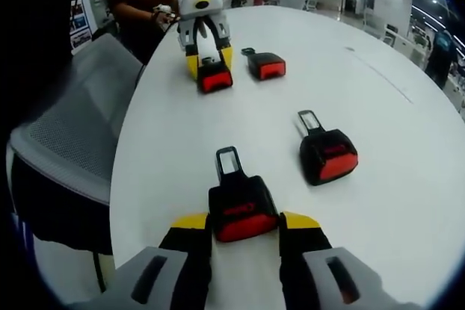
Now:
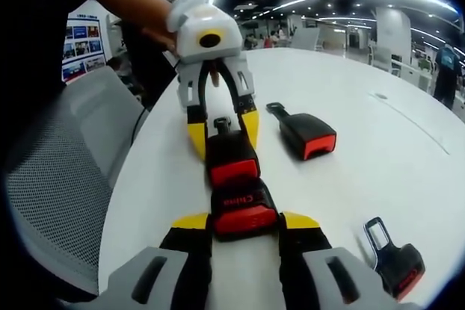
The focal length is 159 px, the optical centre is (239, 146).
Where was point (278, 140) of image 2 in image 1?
[246, 71]
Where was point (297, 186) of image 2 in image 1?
[255, 94]
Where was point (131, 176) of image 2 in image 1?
[138, 108]
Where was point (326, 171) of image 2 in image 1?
[278, 87]
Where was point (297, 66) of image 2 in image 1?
[278, 22]
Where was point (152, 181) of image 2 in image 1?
[154, 105]
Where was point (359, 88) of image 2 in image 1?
[331, 41]
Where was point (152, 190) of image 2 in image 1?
[155, 110]
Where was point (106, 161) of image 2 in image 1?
[113, 107]
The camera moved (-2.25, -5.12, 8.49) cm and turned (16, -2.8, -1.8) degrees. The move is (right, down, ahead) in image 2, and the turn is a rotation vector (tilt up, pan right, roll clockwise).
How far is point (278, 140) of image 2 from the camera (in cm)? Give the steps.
In image 1: (246, 71)
Lens distortion: too large to triangulate
Estimated depth ≈ 21.0 cm
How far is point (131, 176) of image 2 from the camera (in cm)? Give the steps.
In image 1: (138, 108)
Lens distortion: too large to triangulate
Estimated depth ≈ 19.6 cm
